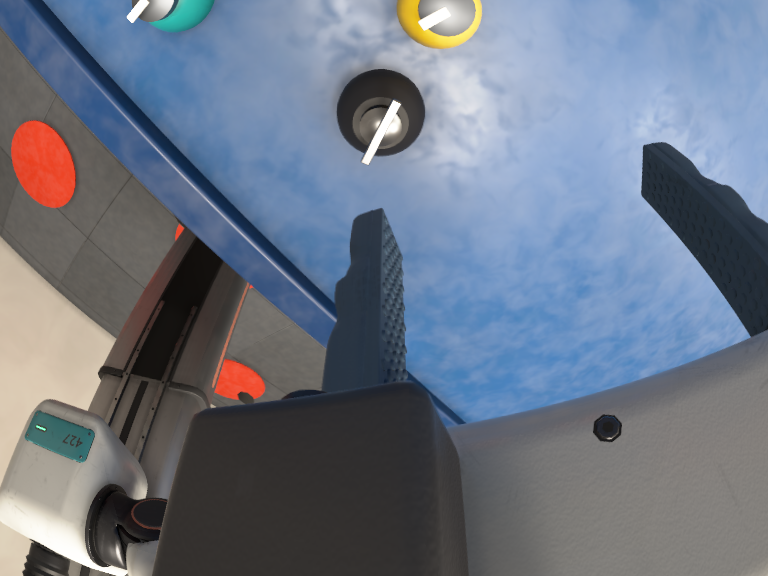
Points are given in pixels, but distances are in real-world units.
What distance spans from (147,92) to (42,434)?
0.446m

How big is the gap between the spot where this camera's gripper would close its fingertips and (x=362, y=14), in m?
0.231

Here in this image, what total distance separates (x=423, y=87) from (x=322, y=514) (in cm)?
32.9

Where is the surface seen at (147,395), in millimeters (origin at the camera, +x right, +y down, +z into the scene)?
(-448, 204, 607)

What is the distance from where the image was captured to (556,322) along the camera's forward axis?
0.493m

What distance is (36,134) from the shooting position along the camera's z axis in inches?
40.75

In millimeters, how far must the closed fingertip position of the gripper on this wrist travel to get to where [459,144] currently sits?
234

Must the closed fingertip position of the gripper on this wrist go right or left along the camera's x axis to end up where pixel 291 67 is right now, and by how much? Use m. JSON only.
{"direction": "left", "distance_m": 0.082}

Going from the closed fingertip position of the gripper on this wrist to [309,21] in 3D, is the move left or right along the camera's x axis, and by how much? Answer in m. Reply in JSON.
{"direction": "left", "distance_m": 0.064}

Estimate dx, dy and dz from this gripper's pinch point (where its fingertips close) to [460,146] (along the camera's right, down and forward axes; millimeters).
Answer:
(67, -110, 196)

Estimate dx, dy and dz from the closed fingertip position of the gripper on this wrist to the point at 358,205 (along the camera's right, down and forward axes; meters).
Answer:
(-0.029, -0.062, 0.239)

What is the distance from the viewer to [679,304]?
1.551ft

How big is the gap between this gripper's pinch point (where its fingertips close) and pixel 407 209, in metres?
0.250

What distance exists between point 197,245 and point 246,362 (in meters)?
1.232

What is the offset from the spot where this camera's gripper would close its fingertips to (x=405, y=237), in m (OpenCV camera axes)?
(0.019, -0.033, 0.266)

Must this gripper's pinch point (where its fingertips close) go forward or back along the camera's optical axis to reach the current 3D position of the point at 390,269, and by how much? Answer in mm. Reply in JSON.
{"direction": "back", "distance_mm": 20}

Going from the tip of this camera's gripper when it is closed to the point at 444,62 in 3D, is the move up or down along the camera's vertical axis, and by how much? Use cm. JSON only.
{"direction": "up", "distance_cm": 16.8}

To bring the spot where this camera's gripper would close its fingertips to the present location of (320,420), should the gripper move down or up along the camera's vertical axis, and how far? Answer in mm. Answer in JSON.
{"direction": "down", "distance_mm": 34}

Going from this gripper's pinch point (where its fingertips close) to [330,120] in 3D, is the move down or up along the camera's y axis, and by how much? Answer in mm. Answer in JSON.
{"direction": "up", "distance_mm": 128}

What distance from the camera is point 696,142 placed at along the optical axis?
0.992 feet
